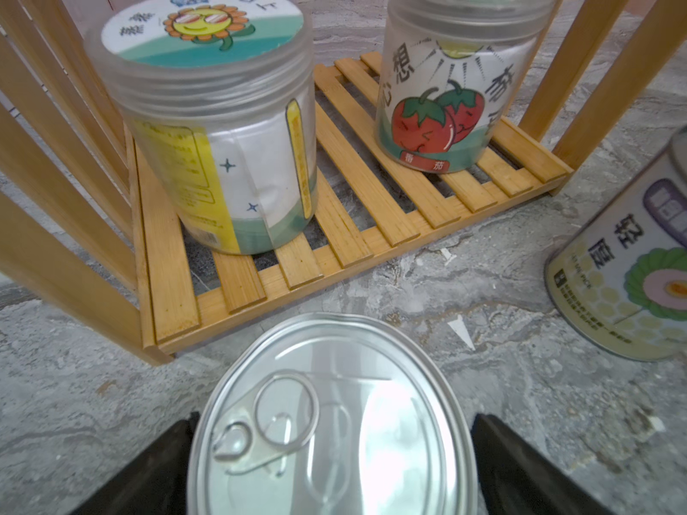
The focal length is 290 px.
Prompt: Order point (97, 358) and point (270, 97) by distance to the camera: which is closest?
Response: That's point (270, 97).

